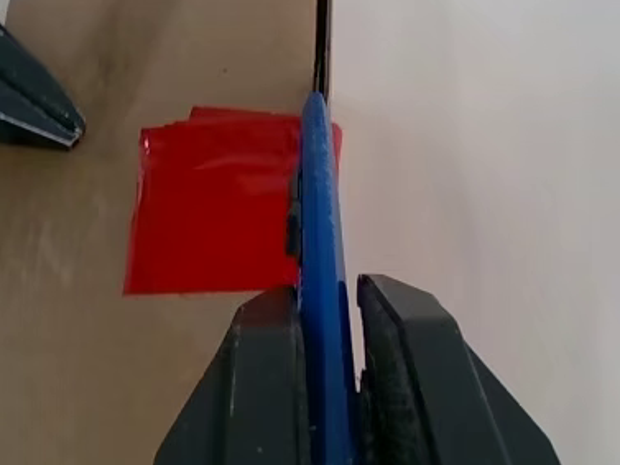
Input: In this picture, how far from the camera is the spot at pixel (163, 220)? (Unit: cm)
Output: 14.5 cm.
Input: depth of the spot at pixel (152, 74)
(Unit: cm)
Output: 16.5 cm.
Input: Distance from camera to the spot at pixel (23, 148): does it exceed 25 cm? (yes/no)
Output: No.
